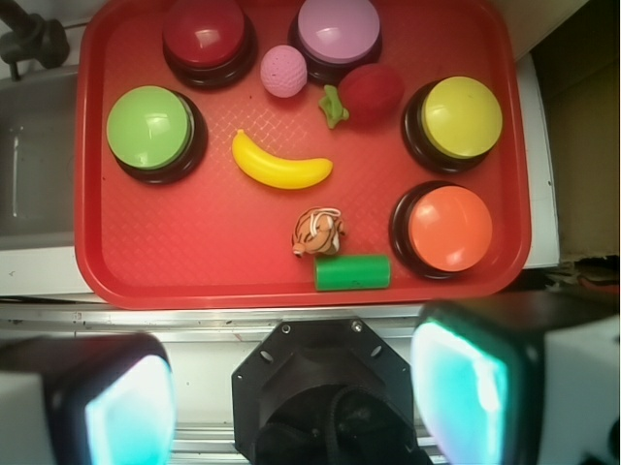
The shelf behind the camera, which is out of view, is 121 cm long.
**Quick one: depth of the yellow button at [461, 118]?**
about 26.2 cm

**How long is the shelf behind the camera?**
The shelf behind the camera is 121 cm long.

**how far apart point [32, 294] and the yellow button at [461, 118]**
about 42.2 cm

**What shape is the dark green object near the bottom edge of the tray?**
A cylinder

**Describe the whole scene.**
A red tray holds five round buttons with dark bases, in red, light purple, yellow, orange and green. Between them are a yellow toy banana, a pink ball, a red object with a green top, a small brown patterned figure and a green cylinder. The gripper's two jaws, with glowing bluish surfaces, are at the bottom of the view, and part of a grey sink is on the left.

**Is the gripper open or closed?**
Open

